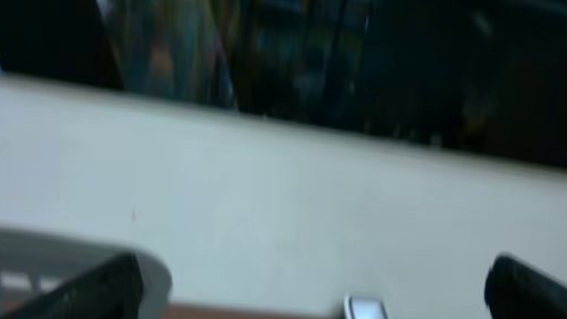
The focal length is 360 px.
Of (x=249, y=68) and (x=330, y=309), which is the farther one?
(x=330, y=309)

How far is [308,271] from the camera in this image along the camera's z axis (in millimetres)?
747

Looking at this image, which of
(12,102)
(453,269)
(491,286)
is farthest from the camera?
(453,269)

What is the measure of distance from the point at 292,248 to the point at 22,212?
0.504m

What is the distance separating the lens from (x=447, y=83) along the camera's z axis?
2.241ft

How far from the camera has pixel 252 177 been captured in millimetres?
697

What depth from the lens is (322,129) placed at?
706mm

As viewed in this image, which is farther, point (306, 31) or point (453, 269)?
point (453, 269)

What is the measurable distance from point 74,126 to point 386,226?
24.25 inches

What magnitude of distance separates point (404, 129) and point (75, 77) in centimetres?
62.8

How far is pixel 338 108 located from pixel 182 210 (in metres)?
0.356

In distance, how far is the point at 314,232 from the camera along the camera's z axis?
728 millimetres

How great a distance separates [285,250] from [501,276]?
0.668 m

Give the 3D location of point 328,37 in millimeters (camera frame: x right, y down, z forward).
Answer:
(85, -228, 666)

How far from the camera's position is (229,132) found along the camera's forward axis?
2.216 ft

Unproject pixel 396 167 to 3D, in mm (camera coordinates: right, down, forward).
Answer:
(224, 17, 701)

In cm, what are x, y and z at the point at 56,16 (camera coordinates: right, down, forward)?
(-39.9, -25.3, 65.8)

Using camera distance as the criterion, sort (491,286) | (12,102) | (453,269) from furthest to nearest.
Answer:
1. (453,269)
2. (12,102)
3. (491,286)

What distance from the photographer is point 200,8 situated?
0.656 m

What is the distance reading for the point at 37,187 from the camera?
691mm

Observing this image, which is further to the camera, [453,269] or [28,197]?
[453,269]

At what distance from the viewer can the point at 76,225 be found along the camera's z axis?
0.710 meters

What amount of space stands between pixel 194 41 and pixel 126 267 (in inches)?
24.95
